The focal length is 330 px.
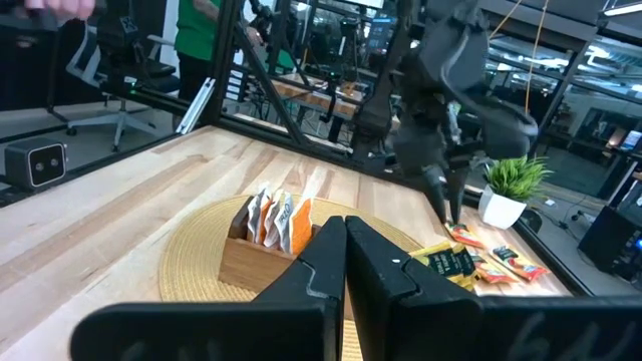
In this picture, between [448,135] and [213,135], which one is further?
[213,135]

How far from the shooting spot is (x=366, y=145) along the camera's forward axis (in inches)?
29.21

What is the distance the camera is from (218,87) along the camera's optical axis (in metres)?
0.735

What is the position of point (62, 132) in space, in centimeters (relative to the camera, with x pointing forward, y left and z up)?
(252.5, 200.6, 37.5)

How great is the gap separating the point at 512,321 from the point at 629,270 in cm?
411.7

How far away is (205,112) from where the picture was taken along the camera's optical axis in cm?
74.5

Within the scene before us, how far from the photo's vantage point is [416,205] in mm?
669

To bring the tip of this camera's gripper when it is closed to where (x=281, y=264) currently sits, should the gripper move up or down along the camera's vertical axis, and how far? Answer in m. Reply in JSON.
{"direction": "down", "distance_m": 0.057}

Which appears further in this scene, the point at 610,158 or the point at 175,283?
the point at 610,158

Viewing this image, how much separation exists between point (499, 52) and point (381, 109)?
13.015 feet

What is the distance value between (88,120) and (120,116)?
253 mm

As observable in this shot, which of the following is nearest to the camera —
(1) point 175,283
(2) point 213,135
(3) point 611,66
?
(1) point 175,283

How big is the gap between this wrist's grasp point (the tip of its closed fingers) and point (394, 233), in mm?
430

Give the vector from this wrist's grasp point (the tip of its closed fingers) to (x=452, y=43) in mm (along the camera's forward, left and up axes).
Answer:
(213, -122, 155)

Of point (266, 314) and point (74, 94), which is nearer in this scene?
point (266, 314)

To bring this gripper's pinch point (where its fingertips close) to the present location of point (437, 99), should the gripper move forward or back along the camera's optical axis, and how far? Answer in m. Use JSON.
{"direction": "forward", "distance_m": 0.244}

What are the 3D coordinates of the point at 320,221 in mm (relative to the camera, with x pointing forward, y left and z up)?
(495, -2, -61)

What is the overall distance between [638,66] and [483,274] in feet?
16.236

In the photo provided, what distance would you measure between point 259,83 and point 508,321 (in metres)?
0.824

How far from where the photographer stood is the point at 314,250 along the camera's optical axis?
7.9cm

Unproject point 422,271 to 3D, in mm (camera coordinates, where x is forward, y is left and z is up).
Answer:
(68, -22, -19)

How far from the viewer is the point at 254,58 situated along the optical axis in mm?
714

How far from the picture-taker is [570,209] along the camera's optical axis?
4.071 meters

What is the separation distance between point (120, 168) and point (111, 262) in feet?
0.682

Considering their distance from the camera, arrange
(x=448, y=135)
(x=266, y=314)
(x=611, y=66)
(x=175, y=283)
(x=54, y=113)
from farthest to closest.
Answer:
1. (x=611, y=66)
2. (x=54, y=113)
3. (x=448, y=135)
4. (x=175, y=283)
5. (x=266, y=314)

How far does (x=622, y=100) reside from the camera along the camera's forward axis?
3.828 meters

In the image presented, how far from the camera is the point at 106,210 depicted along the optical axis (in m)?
0.374
